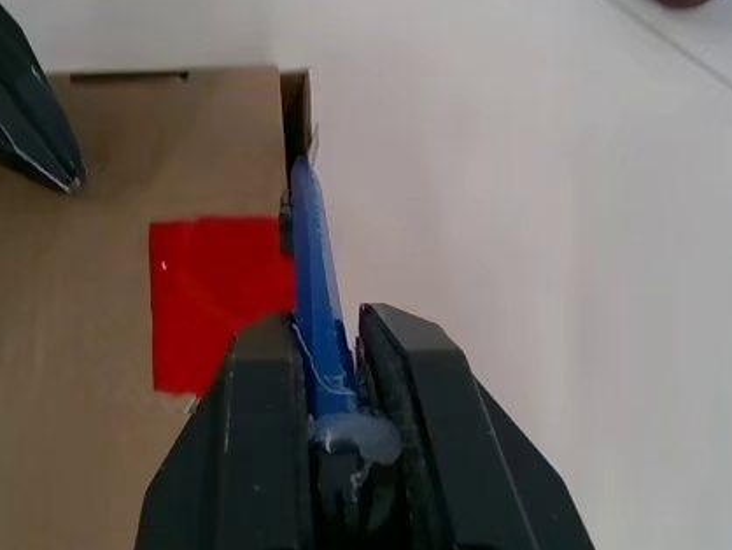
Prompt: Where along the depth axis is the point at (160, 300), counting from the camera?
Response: The depth is 0.172 m.

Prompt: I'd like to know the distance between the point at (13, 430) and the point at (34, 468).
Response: approx 0.011 m

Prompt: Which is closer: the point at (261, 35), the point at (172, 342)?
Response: The closer one is the point at (172, 342).

